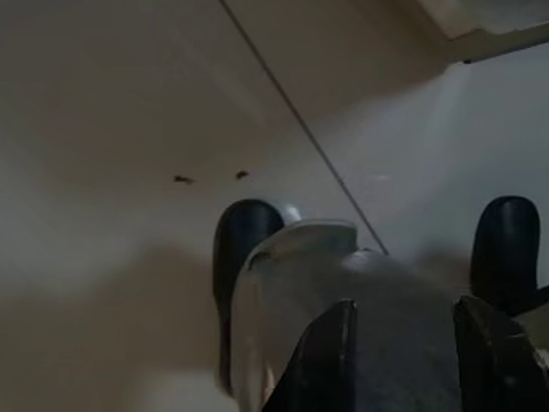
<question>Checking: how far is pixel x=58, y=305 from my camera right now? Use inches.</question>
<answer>Somewhere near 24.4 in.</answer>
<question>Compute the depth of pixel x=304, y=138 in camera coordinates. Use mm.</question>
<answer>Its depth is about 633 mm.</answer>
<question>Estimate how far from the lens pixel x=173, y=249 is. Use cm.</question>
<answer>62.8 cm from the camera.</answer>
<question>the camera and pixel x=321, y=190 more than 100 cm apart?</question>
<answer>nope</answer>
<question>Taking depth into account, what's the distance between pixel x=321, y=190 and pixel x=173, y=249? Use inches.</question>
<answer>roughly 5.9 in</answer>
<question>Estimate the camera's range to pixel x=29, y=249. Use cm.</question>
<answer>Maybe 61.5 cm.</answer>
